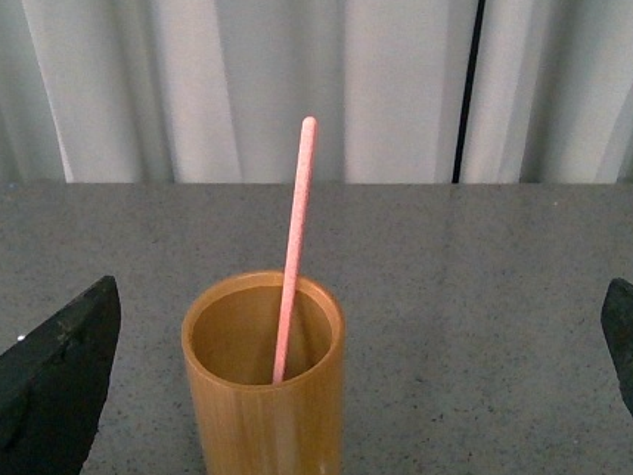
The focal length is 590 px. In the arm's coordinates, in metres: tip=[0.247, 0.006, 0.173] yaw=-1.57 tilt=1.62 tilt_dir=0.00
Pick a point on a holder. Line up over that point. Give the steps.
Holder: pixel (264, 421)
Spot straight below the gripper: below the image
Offset right in the image ≈ -0.030 m
Offset up in the image ≈ 0.110 m
Image right, in the arm's axes = (cos(yaw), sin(yaw)) = (cos(-1.57), sin(-1.57)) = (0.001, -1.000)
Image up, in the arm's axes = (-sin(yaw), cos(yaw)) = (1.000, 0.001)
Move = offset right · image right + offset up · image up = -0.030 · (0.001, -1.000) + 0.110 · (1.000, 0.001) = (0.110, 0.030) m
Target = tip + move = (0.247, 0.006) + (0.110, 0.030) = (0.357, 0.036) m
Distance to move = √(0.110² + 0.030²) = 0.114 m
Already lined up (within 0.02 m)? 0.114 ≥ 0.02, so no
